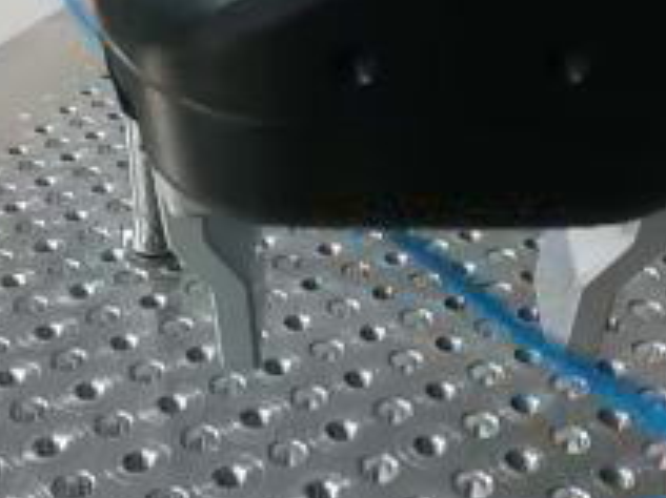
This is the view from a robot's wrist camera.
In terms of depth, which comes first from the camera: point 102,171 or point 348,455? -> point 348,455
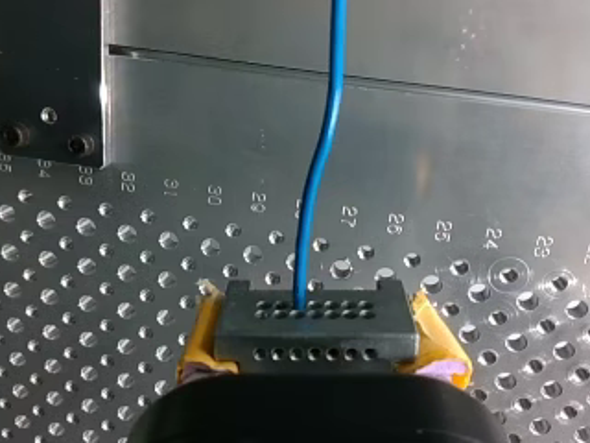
In terms of depth, which comes first from the camera: point 284,67 or point 83,383? -> point 284,67
